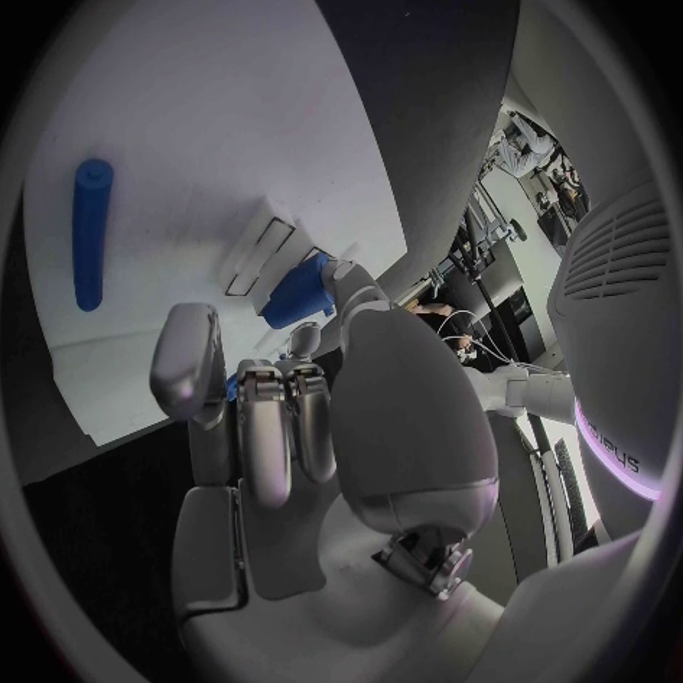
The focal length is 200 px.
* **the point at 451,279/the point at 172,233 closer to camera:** The point at 172,233
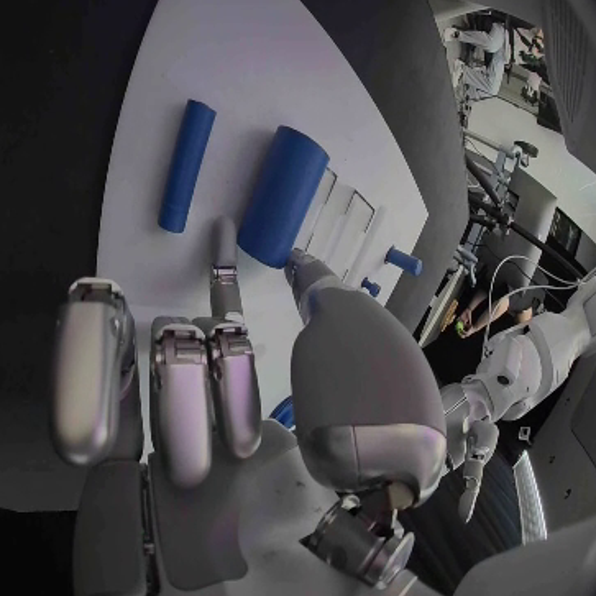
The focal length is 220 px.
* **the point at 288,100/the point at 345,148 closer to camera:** The point at 288,100
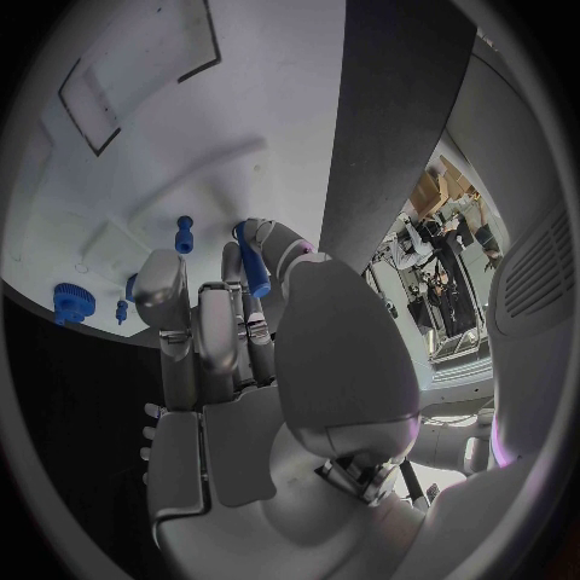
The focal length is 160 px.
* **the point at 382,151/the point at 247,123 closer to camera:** The point at 247,123
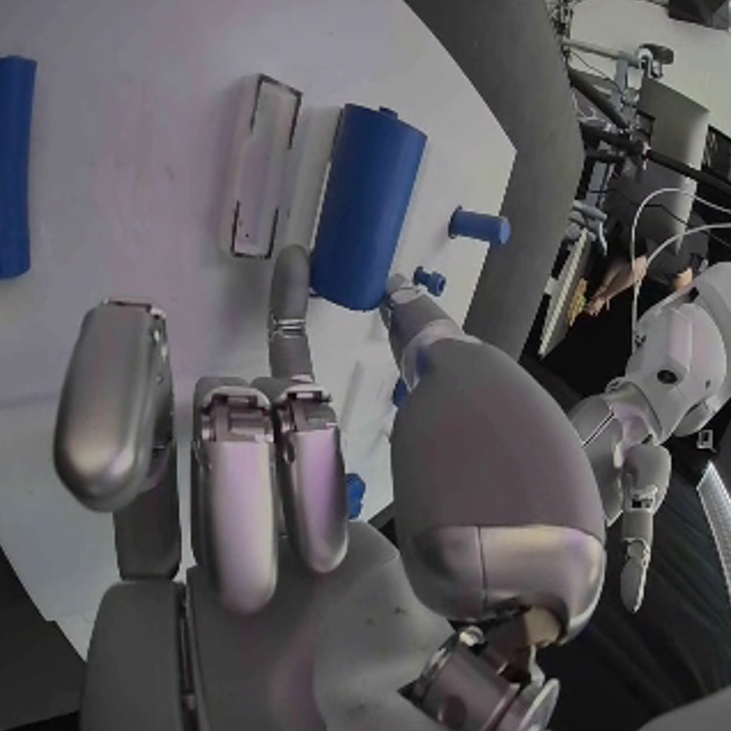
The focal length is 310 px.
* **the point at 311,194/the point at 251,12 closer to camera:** The point at 251,12
